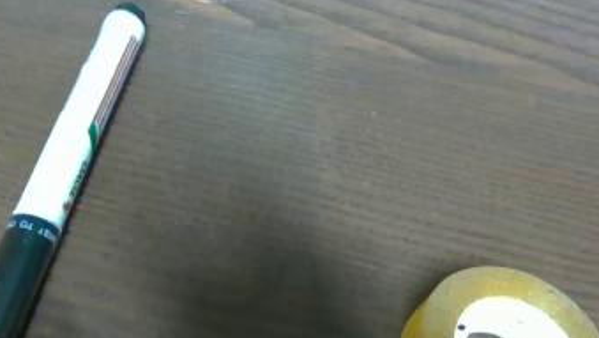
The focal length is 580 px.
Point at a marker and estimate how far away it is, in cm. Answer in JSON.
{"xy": [6, 299], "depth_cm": 16.0}
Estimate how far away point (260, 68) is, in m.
0.232
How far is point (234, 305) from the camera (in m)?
0.176
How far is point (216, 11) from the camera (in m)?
0.248
